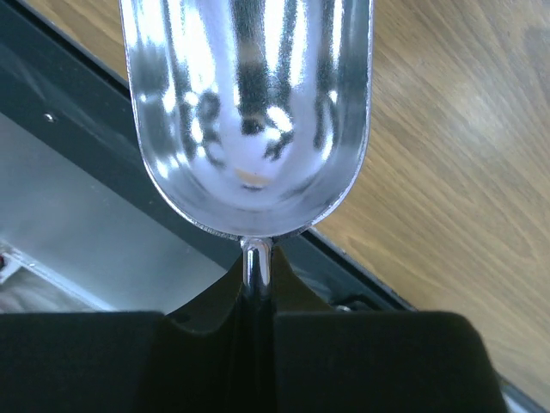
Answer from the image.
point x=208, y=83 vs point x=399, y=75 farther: Point x=399, y=75.
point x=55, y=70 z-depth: 260 millimeters.
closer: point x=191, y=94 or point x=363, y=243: Point x=191, y=94.
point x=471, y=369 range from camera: 31 millimeters.
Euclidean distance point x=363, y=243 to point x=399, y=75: 143 millimeters.
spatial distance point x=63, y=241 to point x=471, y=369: 573 millimeters.
